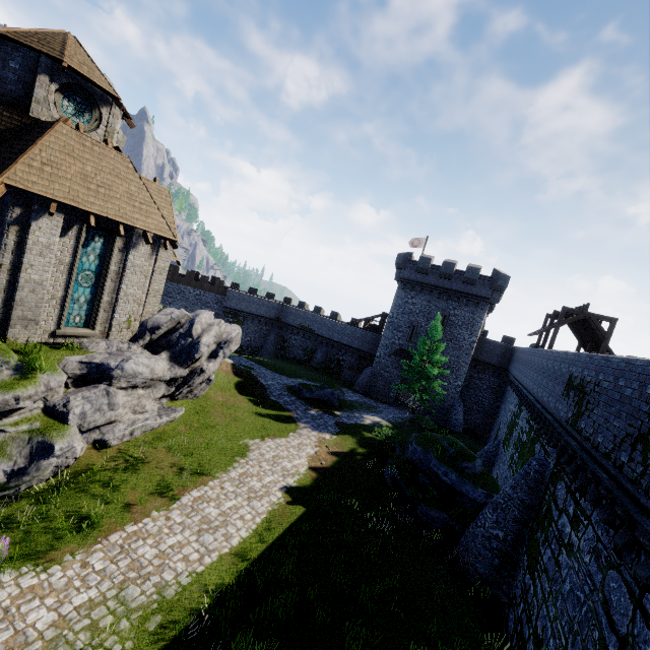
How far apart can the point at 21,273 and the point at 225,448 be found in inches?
462

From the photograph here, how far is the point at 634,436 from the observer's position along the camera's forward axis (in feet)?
21.8

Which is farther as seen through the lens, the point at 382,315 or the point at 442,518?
the point at 382,315

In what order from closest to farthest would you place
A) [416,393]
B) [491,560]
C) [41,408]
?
1. [41,408]
2. [491,560]
3. [416,393]

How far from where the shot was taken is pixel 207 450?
54.4 ft

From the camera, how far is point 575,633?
7.33 metres

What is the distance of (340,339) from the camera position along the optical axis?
44188 mm

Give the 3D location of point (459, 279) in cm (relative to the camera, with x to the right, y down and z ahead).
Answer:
(1439, -483, 3475)

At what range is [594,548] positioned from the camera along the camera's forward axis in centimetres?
771

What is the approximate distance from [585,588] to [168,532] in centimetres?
1213

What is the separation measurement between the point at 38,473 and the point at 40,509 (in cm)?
124

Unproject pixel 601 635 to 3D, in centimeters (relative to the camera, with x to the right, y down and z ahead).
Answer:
(548, 614, 643)

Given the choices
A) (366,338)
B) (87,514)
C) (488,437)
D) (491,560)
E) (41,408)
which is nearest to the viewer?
(87,514)

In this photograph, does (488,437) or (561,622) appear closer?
(561,622)

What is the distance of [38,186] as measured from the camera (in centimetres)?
1197

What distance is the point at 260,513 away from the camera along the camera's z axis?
13.6 metres

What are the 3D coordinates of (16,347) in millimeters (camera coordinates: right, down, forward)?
(-11944, 885, 12594)

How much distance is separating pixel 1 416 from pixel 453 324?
34862 mm

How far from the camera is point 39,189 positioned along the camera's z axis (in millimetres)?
11992

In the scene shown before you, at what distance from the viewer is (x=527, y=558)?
1180 cm

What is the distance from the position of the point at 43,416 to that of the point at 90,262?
6791 millimetres

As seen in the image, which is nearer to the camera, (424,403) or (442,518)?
(442,518)

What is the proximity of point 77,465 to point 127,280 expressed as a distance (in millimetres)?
8357
